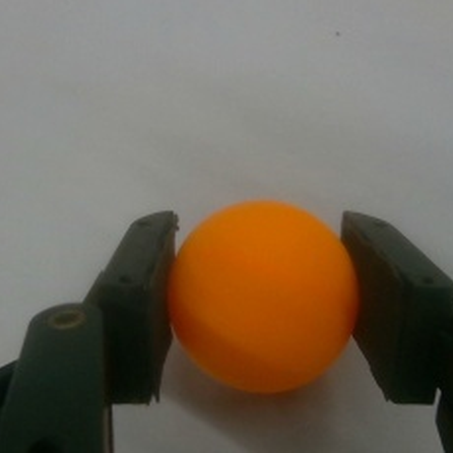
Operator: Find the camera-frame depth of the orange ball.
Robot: 3.0 inches
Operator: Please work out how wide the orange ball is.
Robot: 1.4 inches
